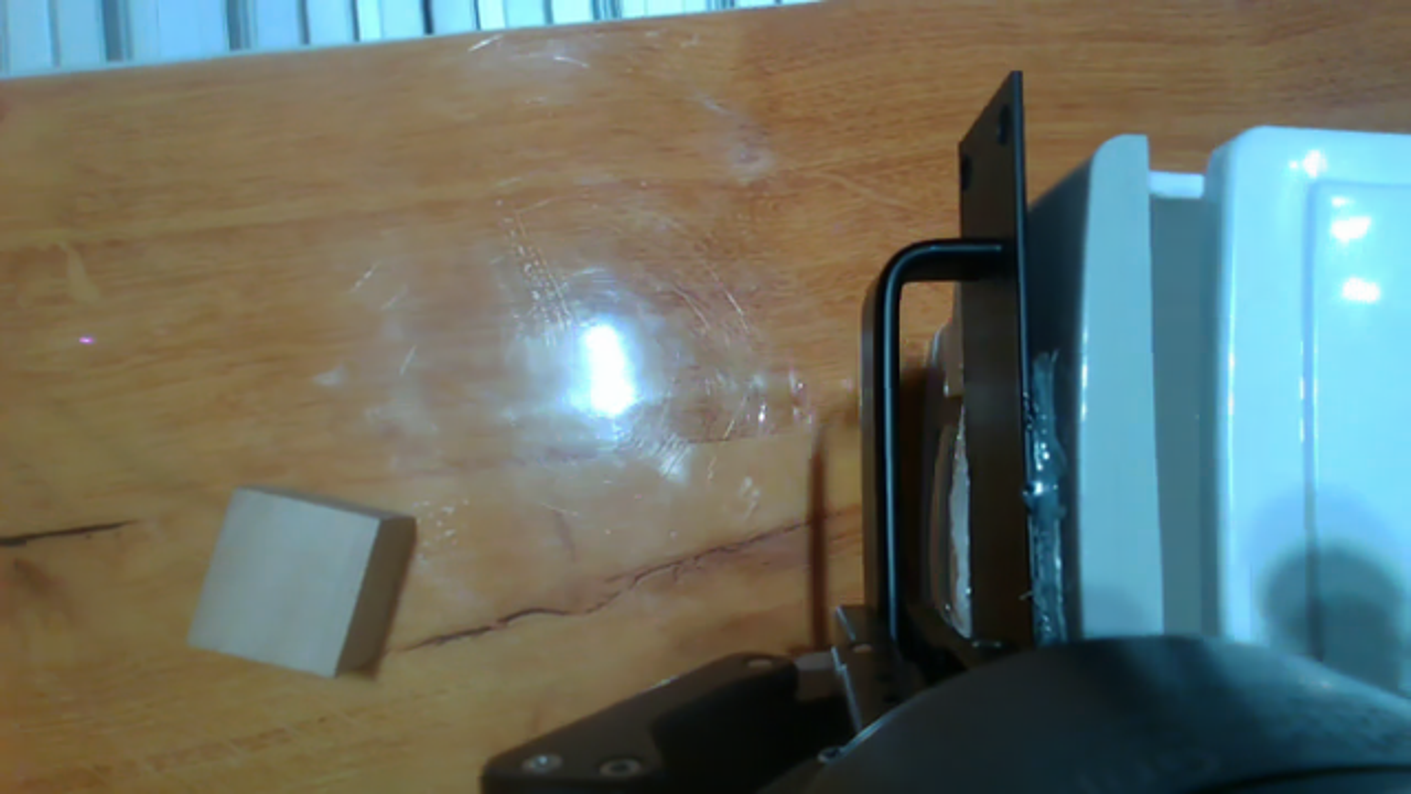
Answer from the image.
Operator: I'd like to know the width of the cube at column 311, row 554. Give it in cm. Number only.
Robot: 6.0
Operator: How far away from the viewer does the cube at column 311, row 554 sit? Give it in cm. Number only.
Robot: 30.8
